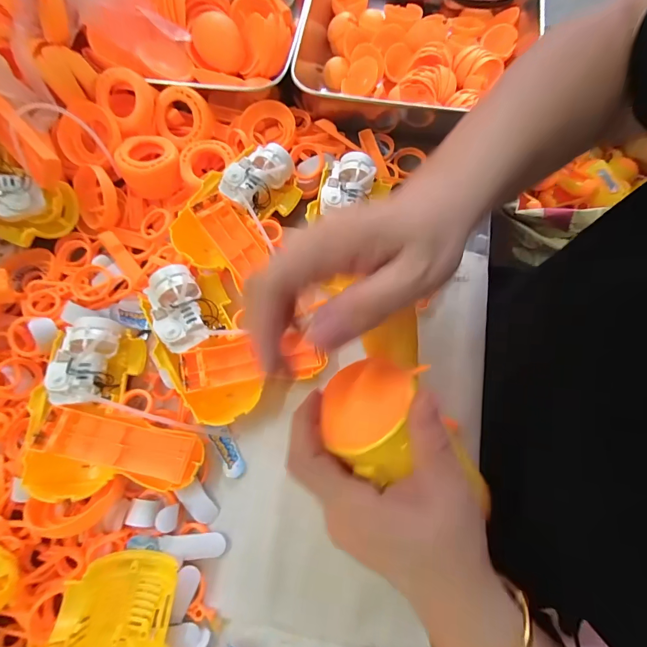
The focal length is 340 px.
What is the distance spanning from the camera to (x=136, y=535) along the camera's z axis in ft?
0.835

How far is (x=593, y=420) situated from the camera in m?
0.286

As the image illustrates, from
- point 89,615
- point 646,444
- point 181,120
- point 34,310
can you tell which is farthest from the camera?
point 181,120

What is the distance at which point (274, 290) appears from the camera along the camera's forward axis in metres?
0.132

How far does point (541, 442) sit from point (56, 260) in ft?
1.542

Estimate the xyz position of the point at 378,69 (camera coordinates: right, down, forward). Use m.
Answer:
(0.060, -0.279, 0.372)

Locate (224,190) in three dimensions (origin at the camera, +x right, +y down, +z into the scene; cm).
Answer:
(-9.0, -12.2, 31.1)

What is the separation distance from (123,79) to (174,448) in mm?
345

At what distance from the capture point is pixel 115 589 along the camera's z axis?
0.243 m

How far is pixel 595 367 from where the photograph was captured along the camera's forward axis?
0.970 ft

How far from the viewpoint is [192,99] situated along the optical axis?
331mm

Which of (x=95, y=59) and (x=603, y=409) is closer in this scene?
(x=603, y=409)

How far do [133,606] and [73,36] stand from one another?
0.521 metres

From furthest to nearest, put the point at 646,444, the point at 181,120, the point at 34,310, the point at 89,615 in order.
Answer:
the point at 181,120 > the point at 34,310 > the point at 646,444 > the point at 89,615

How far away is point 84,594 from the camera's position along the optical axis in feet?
0.754

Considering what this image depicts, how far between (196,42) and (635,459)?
580mm

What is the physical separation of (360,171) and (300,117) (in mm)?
121

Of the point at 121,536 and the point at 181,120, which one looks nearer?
the point at 121,536

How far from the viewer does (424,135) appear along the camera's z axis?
1.179ft

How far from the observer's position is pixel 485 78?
13.88 inches

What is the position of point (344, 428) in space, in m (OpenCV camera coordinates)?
(0.010, 0.050, 0.162)

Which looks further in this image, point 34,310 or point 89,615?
point 34,310

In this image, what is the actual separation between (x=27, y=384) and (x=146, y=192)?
20.3 centimetres
